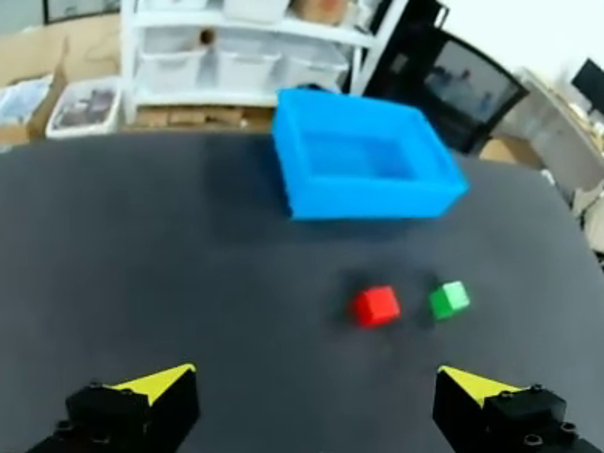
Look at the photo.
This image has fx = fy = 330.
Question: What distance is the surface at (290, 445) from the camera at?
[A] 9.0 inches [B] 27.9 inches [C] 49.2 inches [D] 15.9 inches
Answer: A

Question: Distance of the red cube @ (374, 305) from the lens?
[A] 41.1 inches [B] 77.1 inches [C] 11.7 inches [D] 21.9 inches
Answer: C

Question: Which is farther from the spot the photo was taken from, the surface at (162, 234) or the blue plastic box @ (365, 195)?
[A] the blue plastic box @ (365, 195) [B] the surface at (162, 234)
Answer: A

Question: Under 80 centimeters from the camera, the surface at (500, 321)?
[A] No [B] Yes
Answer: B

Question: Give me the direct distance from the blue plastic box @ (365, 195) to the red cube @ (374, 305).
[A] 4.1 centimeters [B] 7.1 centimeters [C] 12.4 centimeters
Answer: C

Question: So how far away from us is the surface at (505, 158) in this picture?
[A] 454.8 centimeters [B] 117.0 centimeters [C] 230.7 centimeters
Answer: C

